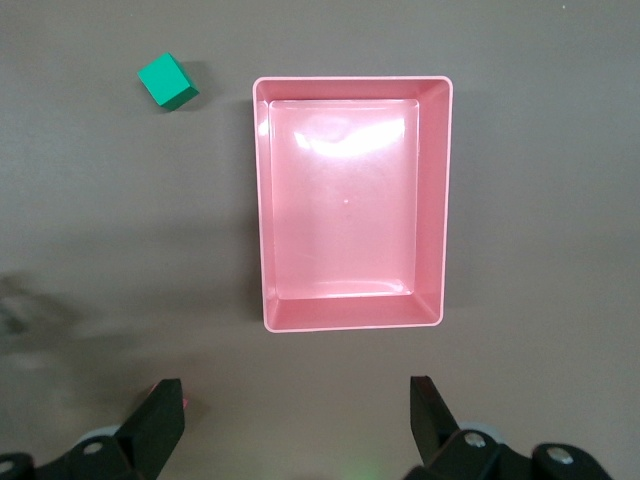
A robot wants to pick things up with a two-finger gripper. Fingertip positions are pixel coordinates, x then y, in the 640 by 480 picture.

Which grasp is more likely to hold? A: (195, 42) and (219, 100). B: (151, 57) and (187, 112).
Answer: B

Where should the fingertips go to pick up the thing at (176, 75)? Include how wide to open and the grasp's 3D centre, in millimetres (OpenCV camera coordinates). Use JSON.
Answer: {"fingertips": [[150, 98], [193, 69]], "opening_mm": 71, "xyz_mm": [-202, -212, 517]}

